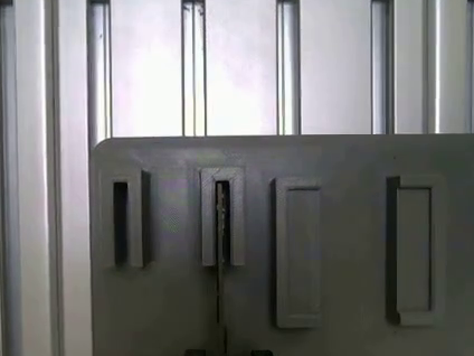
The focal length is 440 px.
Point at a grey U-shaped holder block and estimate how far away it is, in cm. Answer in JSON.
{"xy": [416, 204], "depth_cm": 17.0}
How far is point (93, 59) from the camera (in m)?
0.187
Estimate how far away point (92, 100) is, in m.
0.186
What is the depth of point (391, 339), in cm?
17.8
